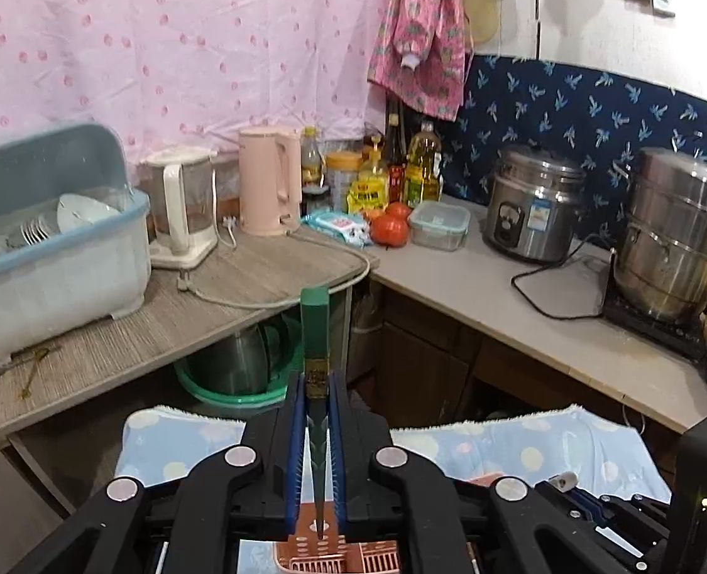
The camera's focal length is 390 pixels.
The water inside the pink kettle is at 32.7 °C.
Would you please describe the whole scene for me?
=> This is a kitchen corner with counters holding a dish container, a pink kettle, bottles, a rice cooker and a large metal steamer pot. A pink patterned curtain and a dark blue patterned covering hang behind them. In the foreground, a black gripper holds a slim green object above a spotted blue cloth.
Estimate how far from the lens the green chopstick at (316, 326) is. (Unit: m)
=> 0.10 meters.
Judging from the image, how far is the spot at (337, 346) from the spot at (72, 392) in m?
=> 0.65 meters.
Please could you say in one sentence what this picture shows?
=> The picture shows a black gripper holding a slim green item in front of cluttered kitchen counters.
Tell me the distance between the green chopstick at (316, 326) and the spot at (474, 389). (Unit: m)
=> 0.88 meters.
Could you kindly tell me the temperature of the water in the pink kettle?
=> It is 32.7 °C.
Of the spot at (72, 392) and the spot at (180, 321), which lies nearer to the camera?
=> The spot at (72, 392).
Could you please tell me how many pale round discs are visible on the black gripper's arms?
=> There are four pale round discs on the gripper's arms.
